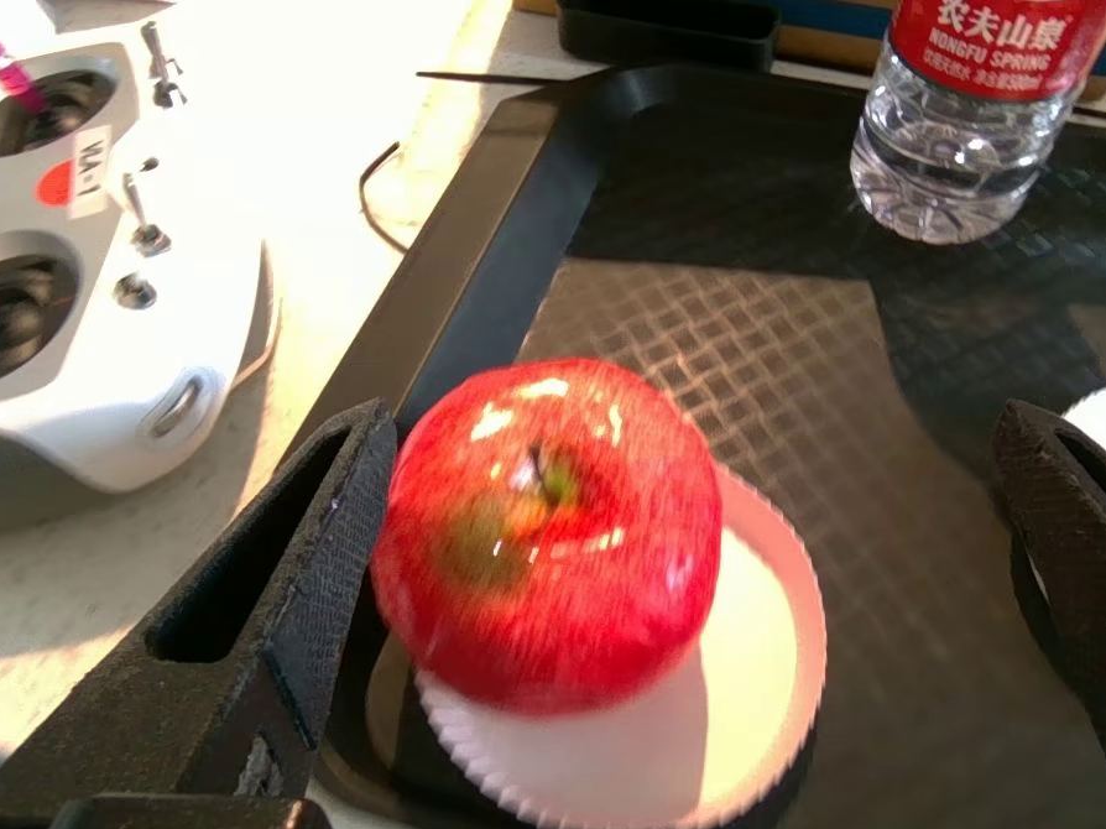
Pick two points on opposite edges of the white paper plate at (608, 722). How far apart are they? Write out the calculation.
Actual size ≈ 9.7 cm
Endpoints: (496, 801), (815, 580)
Size in pixels = √((815 − 496)² + (801 − 580)²) = 388 px
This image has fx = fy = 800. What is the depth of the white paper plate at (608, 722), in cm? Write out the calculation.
Depth = focal length × actual size / size in pixels = 800 × 9.7 / 388 = 20.0 cm
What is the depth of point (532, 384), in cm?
17.3
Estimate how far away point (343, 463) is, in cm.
10.4
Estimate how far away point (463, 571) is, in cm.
15.2
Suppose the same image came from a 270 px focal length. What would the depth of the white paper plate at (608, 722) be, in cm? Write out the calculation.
Depth = focal length × actual size / size in pixels = 270 × 9.7 / 388 = 6.8 cm
